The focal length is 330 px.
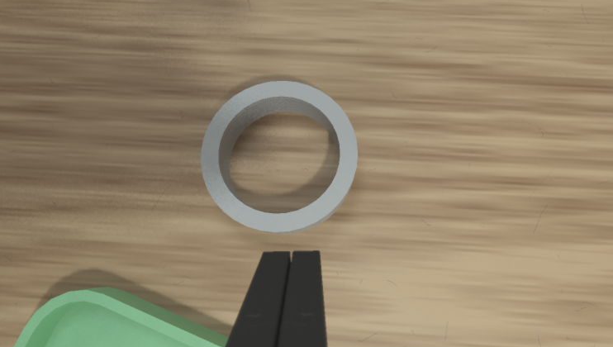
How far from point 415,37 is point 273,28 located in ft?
0.352

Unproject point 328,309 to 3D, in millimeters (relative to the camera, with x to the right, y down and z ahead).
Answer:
(14, 86, 207)

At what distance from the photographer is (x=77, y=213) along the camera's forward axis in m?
0.234

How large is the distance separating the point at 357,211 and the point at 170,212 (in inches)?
4.96

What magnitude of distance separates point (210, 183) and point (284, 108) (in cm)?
7.3

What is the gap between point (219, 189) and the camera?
0.676 feet

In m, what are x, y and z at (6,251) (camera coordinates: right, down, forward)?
(-0.199, 0.052, 0.231)

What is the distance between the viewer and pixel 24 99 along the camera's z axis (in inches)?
10.16

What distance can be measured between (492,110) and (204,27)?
0.222 metres

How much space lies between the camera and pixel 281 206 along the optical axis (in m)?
0.225

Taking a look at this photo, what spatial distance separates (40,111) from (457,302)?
0.318 meters

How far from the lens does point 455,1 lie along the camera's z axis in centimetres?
25.3

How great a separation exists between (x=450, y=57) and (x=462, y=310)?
17.6cm

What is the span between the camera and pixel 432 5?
254mm

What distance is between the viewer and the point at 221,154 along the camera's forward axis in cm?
21.8

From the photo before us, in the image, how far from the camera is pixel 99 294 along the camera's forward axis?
20.1 cm

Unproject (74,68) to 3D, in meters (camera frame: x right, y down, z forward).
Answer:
(-0.173, -0.078, 0.261)

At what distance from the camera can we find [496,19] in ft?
0.811
